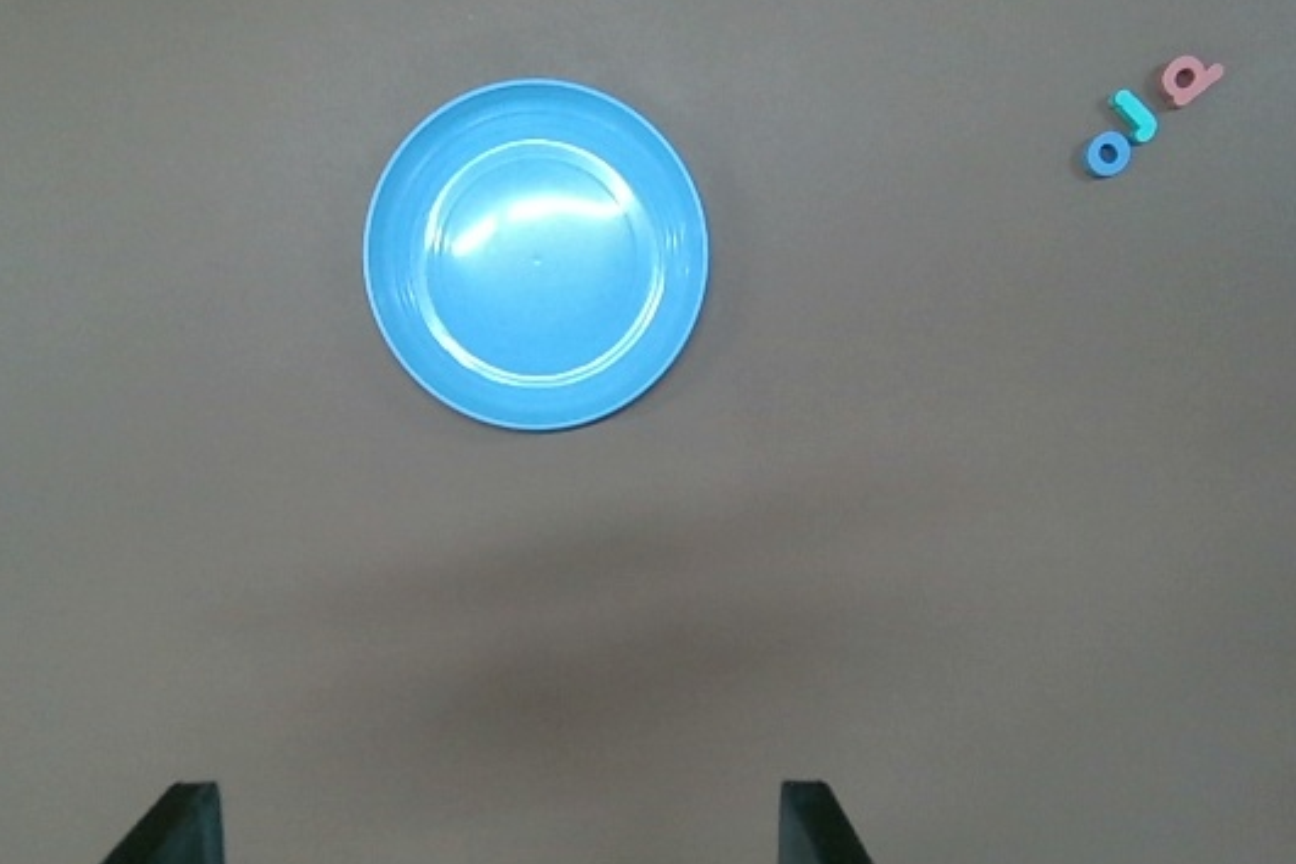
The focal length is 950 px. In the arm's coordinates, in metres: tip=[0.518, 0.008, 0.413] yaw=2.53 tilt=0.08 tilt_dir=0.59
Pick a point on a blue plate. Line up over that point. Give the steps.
Blue plate: at (538, 228)
Going straight down, the gripper lands at: (567, 436)
Error right in the picture ~ -0.014 m
Error up in the picture ~ 0.125 m
Picture right, in the arm's axes = (cos(yaw), sin(yaw)) = (cos(2.53), sin(2.53)) = (-0.819, 0.574)
Picture up, in the arm's axes = (-sin(yaw), cos(yaw)) = (-0.574, -0.819)
Move = error right * picture right + error up * picture up = -0.014 * (-0.819, 0.574) + 0.125 * (-0.574, -0.819) = (-0.060, -0.110) m
Goal = tip + move = (0.518, 0.008) + (-0.060, -0.110) = (0.458, -0.102) m
Distance to move = sqrt((-0.060)**2 + (-0.110)**2) = 0.125 m
Already lined up (within 0.02 m)? 0.125 >= 0.02, so no
